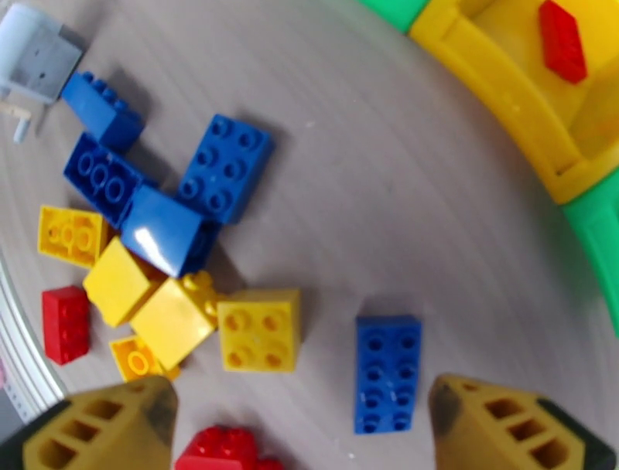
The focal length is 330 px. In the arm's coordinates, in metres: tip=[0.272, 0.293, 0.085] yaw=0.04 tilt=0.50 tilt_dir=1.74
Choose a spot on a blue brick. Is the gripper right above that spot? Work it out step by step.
Blue brick: at (386, 372)
Spot straight below the gripper: (322, 333)
Offset right in the image ≈ 0.031 m
Offset up in the image ≈ -0.016 m
Image right, in the arm's axes = (cos(yaw), sin(yaw)) = (cos(0.04), sin(0.04)) = (0.999, 0.040)
Image up, in the arm's axes = (-sin(yaw), cos(yaw)) = (-0.040, 0.999)
Move = offset right * image right + offset up * image up = 0.031 * (0.999, 0.040) + (-0.016) * (-0.040, 0.999) = (0.032, -0.015) m
Target = tip + move = (0.272, 0.293) + (0.032, -0.015) = (0.304, 0.278) m
Distance to move = sqrt(0.032^2 + (-0.015)^2) = 0.035 m
Lined up (within 0.02 m)? 0.035 >= 0.02, so no
